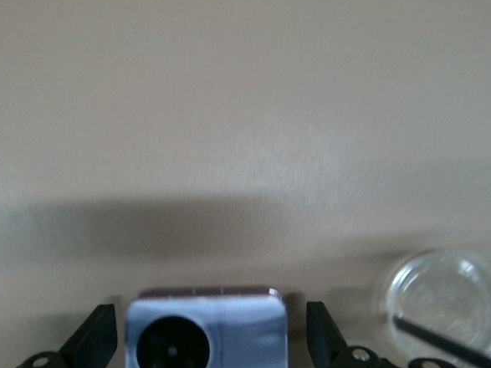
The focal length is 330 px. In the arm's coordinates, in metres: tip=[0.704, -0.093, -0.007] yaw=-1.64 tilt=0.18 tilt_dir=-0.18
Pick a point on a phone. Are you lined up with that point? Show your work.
Phone: pixel (206, 340)
Going straight down, the gripper lands at: (211, 308)
Offset right in the picture ≈ -0.001 m
Offset up in the picture ≈ -0.009 m
Picture right, in the arm's axes = (cos(yaw), sin(yaw)) = (cos(-1.64), sin(-1.64)) = (-0.069, -0.998)
Picture up, in the arm's axes = (-sin(yaw), cos(yaw)) = (0.998, -0.069)
Move = offset right · picture right + offset up · picture up = -0.001 · (-0.069, -0.998) + (-0.009) · (0.998, -0.069) = (-0.009, 0.002) m
Target = tip + move = (0.704, -0.093) + (-0.009, 0.002) = (0.695, -0.091) m
Distance to move = √((-0.009)² + 0.002²) = 0.009 m
Lined up (within 0.02 m)? 0.009 < 0.02, so yes
